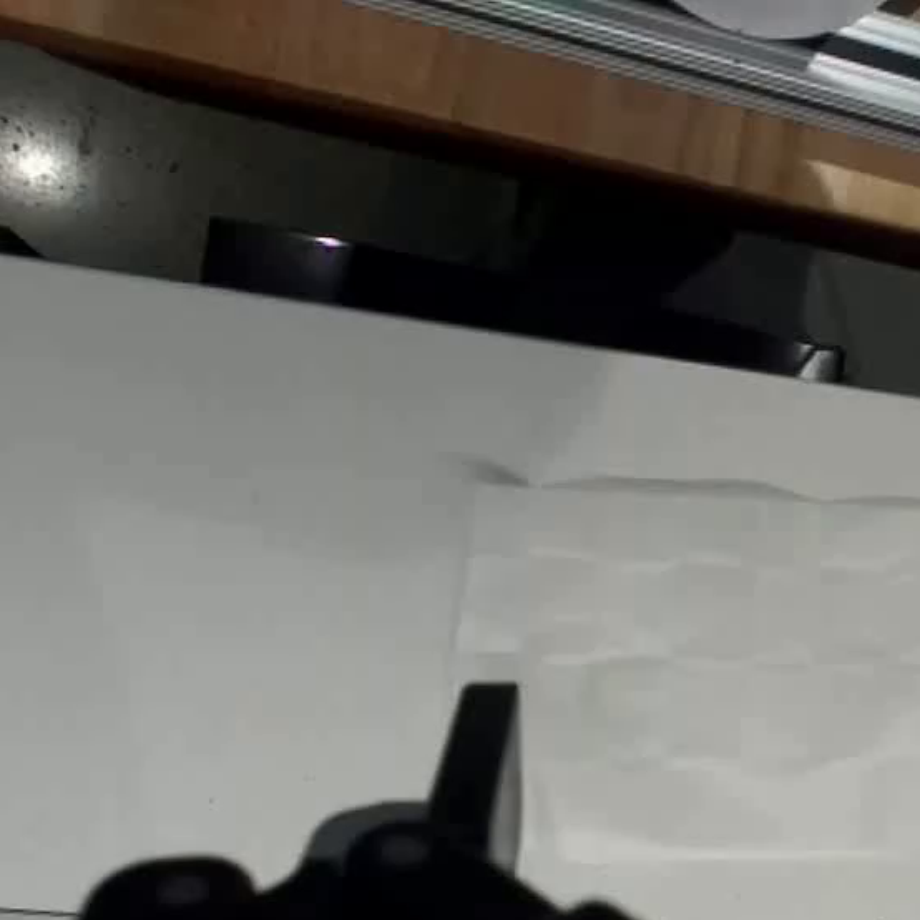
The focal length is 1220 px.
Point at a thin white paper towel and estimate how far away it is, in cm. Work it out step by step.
Pixel: (714, 628)
Opposite edges: (697, 857), (711, 495)
Span in pixels = √((711 − 697)² + (857 − 495)²) = 362 px
Real span ≈ 12.7 cm
Depth = focal length × real span ÷ span in pixels = 1220 × 12.7 ÷ 362 = 42.8 cm
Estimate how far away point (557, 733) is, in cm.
41.6
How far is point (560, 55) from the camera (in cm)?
49.8
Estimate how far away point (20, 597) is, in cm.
38.2
